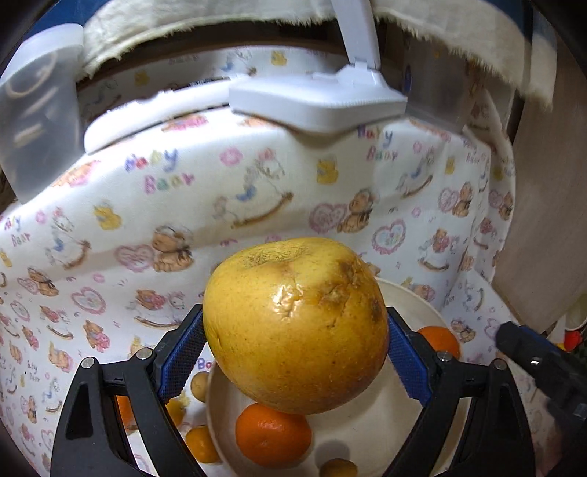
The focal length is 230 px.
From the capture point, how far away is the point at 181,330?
0.272 feet

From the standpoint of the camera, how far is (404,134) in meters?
0.132

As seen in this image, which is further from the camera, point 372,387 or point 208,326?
point 372,387

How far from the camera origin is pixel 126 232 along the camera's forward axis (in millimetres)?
105

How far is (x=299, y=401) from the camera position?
0.071 m

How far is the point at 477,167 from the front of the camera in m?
0.170

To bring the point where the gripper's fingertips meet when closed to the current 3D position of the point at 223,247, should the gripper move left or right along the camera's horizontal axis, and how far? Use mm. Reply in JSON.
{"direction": "left", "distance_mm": 43}

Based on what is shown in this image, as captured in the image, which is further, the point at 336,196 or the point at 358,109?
the point at 336,196

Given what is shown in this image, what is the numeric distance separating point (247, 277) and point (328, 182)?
3.30 inches

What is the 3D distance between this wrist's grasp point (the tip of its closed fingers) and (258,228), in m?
0.051

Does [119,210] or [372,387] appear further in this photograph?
[372,387]

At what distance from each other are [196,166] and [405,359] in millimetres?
131

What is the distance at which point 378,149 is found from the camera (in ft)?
0.430

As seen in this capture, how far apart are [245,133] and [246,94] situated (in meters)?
0.031

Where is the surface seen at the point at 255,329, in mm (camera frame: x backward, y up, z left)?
(-71, -28, 12)

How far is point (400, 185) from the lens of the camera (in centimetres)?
15.6

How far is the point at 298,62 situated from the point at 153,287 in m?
0.232

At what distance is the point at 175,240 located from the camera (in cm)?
12.3

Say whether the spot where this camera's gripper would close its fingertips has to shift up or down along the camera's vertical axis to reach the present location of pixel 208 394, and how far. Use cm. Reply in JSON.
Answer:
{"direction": "down", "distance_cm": 6.1}

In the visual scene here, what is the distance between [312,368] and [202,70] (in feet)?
0.749

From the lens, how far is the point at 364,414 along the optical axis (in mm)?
123

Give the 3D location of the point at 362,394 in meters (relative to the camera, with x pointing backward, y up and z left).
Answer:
(-0.135, -0.111, -0.052)

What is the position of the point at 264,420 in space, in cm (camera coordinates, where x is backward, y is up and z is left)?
(-9.6, -9.7, 1.5)

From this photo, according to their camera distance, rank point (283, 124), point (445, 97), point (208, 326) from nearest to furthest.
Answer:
point (208, 326)
point (283, 124)
point (445, 97)

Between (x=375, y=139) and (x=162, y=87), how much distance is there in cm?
18.6

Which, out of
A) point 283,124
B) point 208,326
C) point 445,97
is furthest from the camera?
point 445,97

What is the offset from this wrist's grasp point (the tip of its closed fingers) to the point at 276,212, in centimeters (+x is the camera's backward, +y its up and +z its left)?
(-0.6, 5.5, 0.9)
